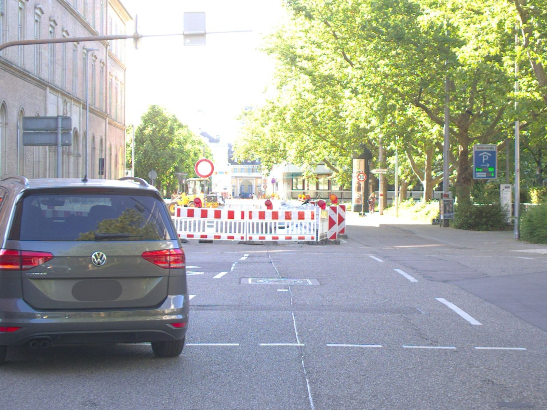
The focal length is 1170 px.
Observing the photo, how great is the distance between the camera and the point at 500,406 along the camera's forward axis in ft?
27.8

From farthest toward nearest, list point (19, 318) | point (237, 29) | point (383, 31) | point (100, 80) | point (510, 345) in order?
1. point (100, 80)
2. point (383, 31)
3. point (237, 29)
4. point (510, 345)
5. point (19, 318)

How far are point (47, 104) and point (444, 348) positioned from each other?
3776 cm

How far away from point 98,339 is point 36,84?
37054mm

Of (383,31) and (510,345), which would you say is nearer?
(510,345)

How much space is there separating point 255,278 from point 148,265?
1015cm

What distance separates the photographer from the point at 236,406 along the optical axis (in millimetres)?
8249

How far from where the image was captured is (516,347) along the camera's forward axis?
455 inches

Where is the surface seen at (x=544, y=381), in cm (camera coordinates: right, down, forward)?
(218, 141, 944)

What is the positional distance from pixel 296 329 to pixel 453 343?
68.2 inches

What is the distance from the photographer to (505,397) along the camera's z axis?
8829mm

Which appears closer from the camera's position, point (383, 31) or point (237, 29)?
point (237, 29)

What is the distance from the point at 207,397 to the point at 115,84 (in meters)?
60.8

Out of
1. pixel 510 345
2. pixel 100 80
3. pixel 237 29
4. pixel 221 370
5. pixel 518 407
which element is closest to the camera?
pixel 518 407

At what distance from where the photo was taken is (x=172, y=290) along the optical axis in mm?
9453

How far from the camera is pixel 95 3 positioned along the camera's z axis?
61.0 metres

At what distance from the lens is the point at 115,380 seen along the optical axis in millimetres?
9412

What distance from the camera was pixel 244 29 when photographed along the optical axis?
30.2 meters

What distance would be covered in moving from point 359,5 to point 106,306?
156ft

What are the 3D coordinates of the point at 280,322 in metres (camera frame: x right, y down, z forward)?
(0.08, 1.32, 13.22)

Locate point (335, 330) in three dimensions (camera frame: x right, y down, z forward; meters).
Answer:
(0.67, 1.34, 12.63)

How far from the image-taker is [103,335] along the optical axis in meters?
9.12

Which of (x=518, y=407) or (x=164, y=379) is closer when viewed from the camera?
(x=518, y=407)
